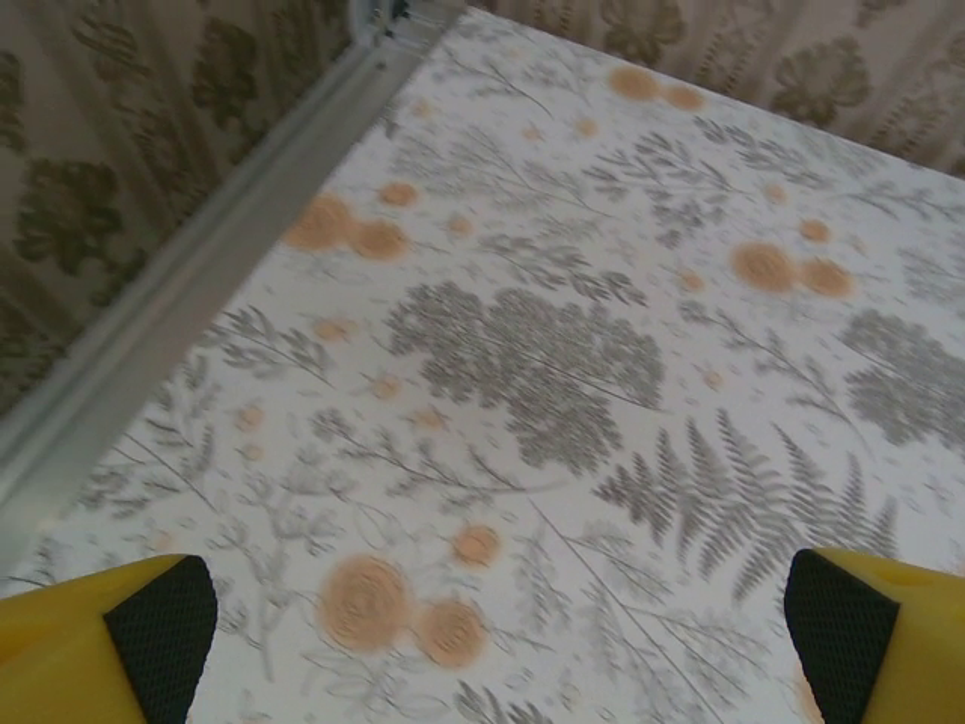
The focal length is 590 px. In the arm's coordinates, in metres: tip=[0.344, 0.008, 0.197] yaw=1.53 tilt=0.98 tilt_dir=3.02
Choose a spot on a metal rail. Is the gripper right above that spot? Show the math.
Metal rail: pixel (196, 273)
Where the gripper would land: (448, 657)
Error right in the image ≈ -0.154 m
Error up in the image ≈ 0.202 m
Image right, in the arm's axes = (cos(yaw), sin(yaw)) = (cos(1.53), sin(1.53)) = (0.041, 0.999)
Image up, in the arm's axes = (-sin(yaw), cos(yaw)) = (-0.999, 0.041)
Move = error right × image right + error up × image up = -0.154 × (0.041, 0.999) + 0.202 × (-0.999, 0.041) = (-0.208, -0.146) m
Goal = tip + move = (0.344, 0.008) + (-0.208, -0.146) = (0.136, -0.138) m
Distance to move = √((-0.208)² + (-0.146)²) = 0.254 m
Lined up (within 0.02 m)? 0.254 ≥ 0.02, so no
